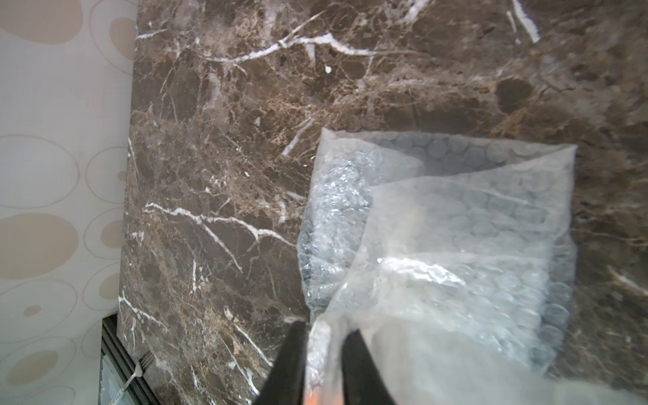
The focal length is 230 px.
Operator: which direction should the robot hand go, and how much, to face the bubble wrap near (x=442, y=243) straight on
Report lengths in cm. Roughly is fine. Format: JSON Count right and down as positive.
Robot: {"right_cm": 6, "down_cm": -1}
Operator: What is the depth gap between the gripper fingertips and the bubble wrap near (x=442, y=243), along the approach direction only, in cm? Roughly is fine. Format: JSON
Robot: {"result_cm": 4}
